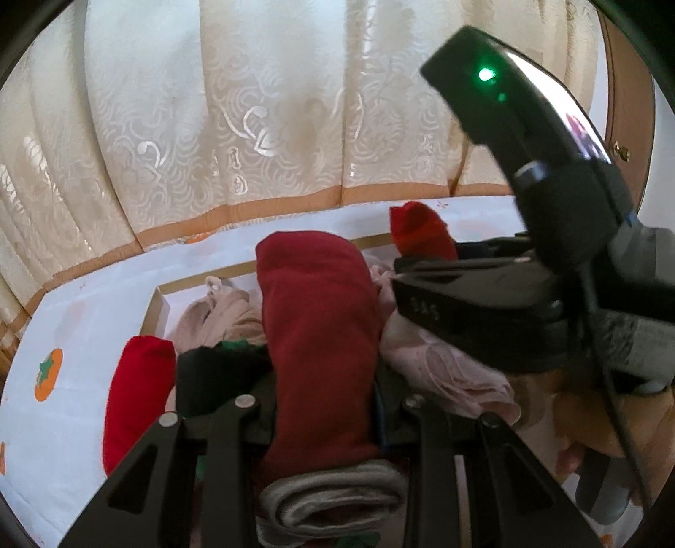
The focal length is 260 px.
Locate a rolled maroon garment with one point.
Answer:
(317, 321)

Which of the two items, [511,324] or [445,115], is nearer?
[511,324]

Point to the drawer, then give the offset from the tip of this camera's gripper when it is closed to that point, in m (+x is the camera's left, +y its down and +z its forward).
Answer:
(163, 304), offset (0.169, -0.019, 0.093)

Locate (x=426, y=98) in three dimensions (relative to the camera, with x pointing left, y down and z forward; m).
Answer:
(-0.122, -0.239, 0.240)

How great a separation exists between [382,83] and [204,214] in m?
0.29

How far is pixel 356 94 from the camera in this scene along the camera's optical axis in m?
0.24

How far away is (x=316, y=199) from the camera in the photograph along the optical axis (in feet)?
1.12

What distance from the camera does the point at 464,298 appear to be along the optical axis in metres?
0.06

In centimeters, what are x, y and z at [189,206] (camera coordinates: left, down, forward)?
(18.9, -11.1, 30.0)

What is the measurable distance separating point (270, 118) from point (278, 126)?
0.048 feet

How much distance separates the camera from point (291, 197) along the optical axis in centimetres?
32.9

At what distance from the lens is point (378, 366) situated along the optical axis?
0.10 meters

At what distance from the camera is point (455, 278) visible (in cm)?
7.8

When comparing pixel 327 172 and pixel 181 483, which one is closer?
pixel 181 483

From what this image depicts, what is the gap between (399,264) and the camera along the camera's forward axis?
0.17 meters

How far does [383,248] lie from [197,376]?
0.21 meters

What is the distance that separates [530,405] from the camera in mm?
103

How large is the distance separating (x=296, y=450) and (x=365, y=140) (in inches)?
12.76

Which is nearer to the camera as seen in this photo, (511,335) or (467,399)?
(511,335)
